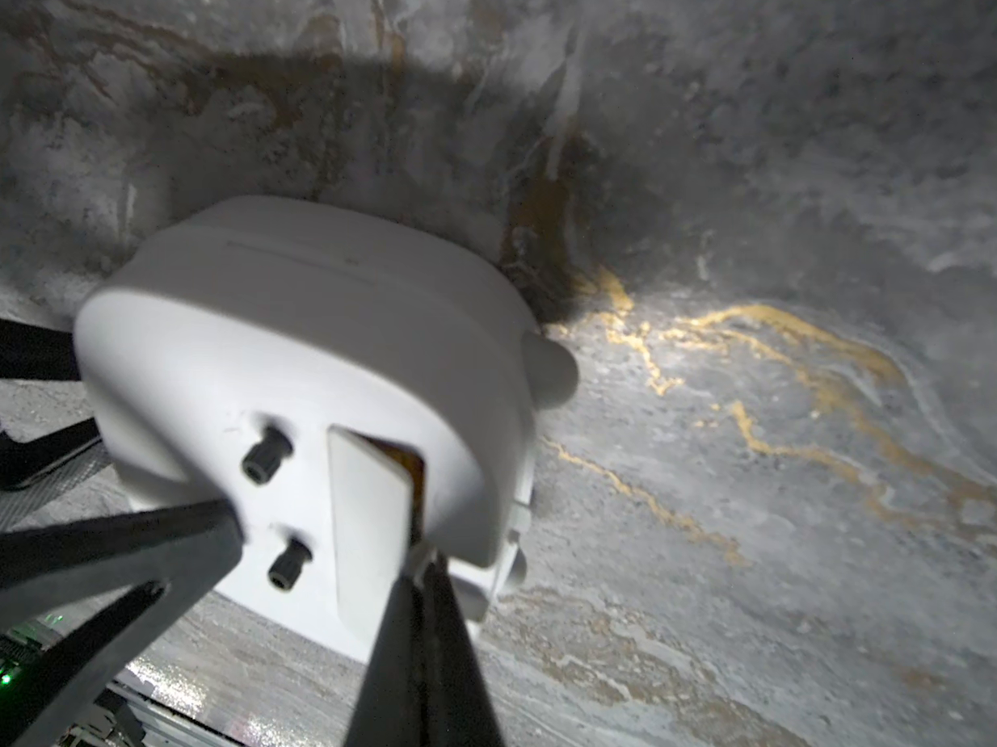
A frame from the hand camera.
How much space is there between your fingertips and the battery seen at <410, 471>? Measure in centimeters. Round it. About 3 cm.
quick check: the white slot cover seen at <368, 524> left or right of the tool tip Confirmed: left.
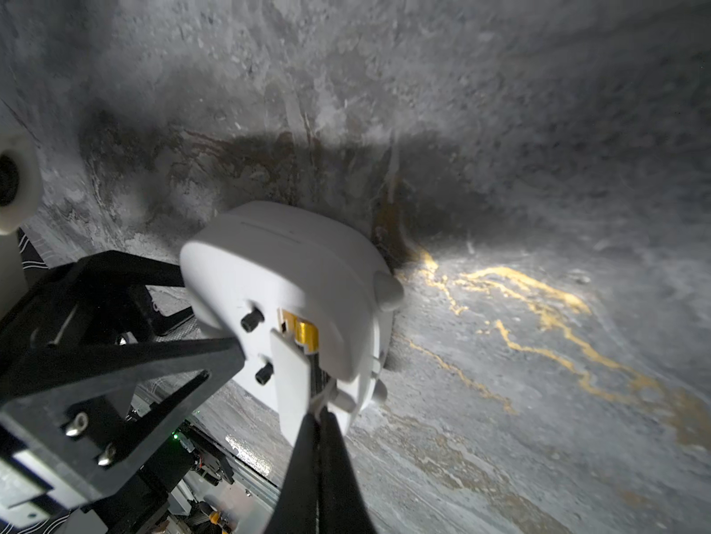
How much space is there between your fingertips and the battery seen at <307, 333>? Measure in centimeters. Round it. About 3 cm.
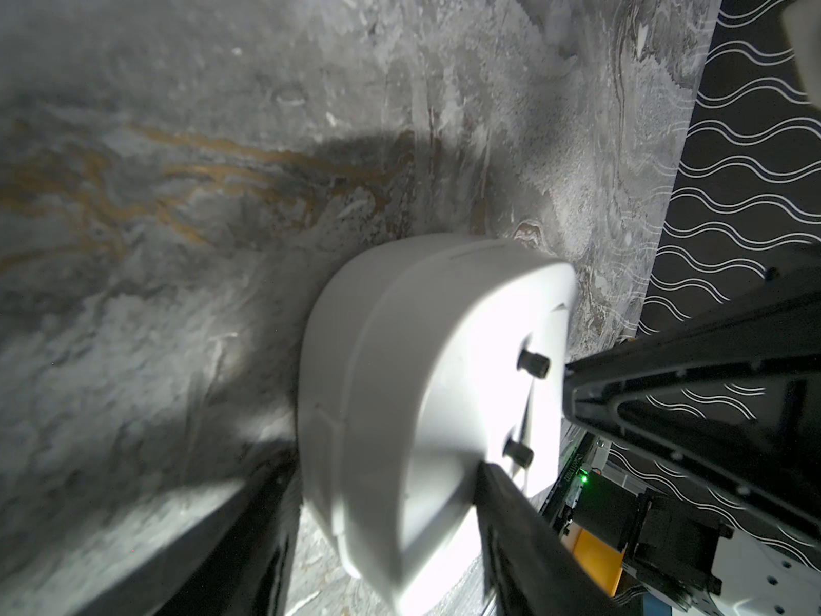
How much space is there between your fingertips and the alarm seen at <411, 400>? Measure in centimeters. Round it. About 4 cm.
